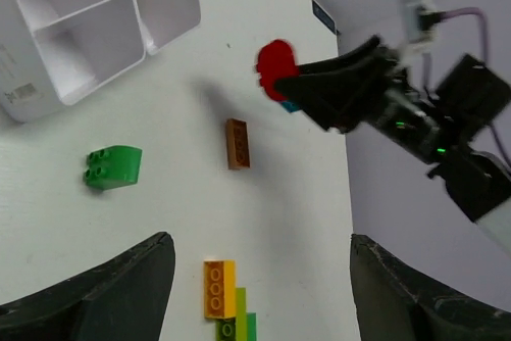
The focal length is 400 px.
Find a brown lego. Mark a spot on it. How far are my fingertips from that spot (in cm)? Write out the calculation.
Where the fingertips would meet: at (260, 242), depth ≈ 14.9 cm
Brown lego: at (236, 128), depth ≈ 52.6 cm
Forward = object depth - fingertip depth = 52.6 - 14.9 = 37.7 cm
Right of the fingertips ≈ -4.6 cm
Down from the fingertips ≈ -10.8 cm
Straight-line distance = √(forward² + right² + down²) = √(37.7² + (-4.6)² + (-10.8)²) = 39.5 cm
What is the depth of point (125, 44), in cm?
33.1
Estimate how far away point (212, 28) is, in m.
0.53
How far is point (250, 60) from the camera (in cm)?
59.3
